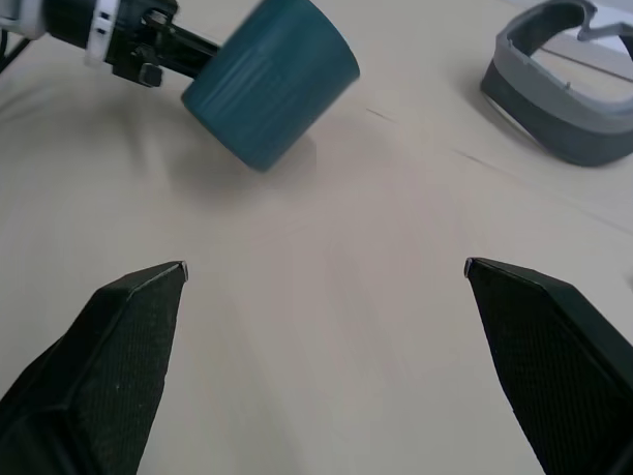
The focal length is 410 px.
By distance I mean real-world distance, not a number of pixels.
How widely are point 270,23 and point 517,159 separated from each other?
0.241 m

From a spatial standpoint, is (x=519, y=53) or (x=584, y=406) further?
(x=519, y=53)

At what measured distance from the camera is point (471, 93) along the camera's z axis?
1.324ft

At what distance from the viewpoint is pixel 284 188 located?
0.291 metres

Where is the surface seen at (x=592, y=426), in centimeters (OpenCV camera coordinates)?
(4.1, 2.8, 6.0)

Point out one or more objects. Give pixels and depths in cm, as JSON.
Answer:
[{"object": "mug", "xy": [270, 79], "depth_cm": 23.4}]

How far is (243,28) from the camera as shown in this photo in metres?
0.234

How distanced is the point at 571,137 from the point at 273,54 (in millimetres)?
261

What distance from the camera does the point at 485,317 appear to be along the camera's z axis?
0.094 m

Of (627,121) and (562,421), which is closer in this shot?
(562,421)

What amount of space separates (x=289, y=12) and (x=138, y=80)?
0.108 metres

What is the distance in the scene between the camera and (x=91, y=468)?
0.189ft

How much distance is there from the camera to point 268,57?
23.0 centimetres

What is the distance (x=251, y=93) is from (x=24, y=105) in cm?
19.2

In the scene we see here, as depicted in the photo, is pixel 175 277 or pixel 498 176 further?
pixel 498 176

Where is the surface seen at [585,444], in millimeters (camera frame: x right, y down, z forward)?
(41, 31, 61)

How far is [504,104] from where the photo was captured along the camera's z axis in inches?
14.68

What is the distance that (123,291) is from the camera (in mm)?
74
